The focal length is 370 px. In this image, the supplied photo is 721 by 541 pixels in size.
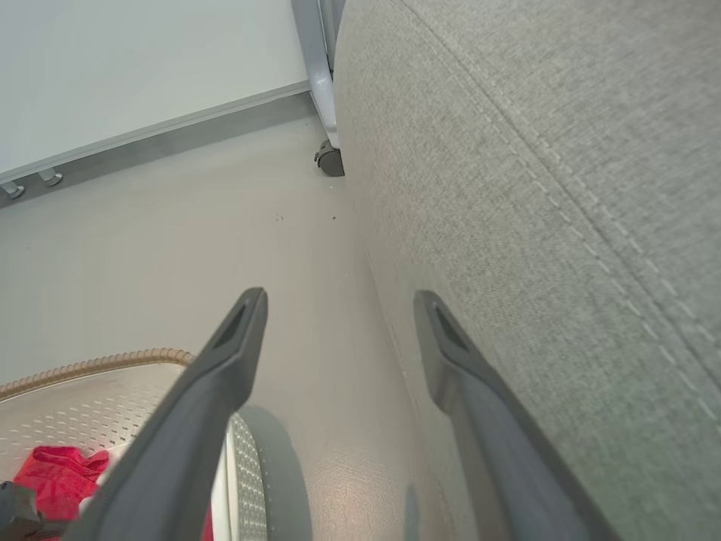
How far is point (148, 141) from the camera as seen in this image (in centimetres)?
75.3

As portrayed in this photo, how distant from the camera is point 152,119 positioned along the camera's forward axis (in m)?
0.63

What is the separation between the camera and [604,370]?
9.9 cm

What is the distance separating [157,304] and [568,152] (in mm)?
531

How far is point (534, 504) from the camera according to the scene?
5.8cm

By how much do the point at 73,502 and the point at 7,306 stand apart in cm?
38.2

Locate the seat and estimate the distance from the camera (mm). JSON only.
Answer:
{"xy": [559, 188], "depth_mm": 117}

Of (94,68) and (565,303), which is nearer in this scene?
(565,303)

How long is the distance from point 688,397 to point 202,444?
104mm

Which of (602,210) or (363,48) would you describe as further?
(363,48)

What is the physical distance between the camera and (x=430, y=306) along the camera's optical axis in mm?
102

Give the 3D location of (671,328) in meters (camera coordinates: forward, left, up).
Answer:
(0.090, -0.072, -0.014)

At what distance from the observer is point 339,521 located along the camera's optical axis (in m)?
0.34

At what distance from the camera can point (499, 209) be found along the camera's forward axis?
132 millimetres

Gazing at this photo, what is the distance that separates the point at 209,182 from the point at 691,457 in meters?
0.69

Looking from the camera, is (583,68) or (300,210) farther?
(300,210)

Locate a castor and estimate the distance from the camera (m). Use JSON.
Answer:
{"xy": [330, 159], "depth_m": 0.598}

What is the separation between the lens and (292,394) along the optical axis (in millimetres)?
411

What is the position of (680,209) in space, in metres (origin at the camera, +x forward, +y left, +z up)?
(0.096, -0.079, 0.015)
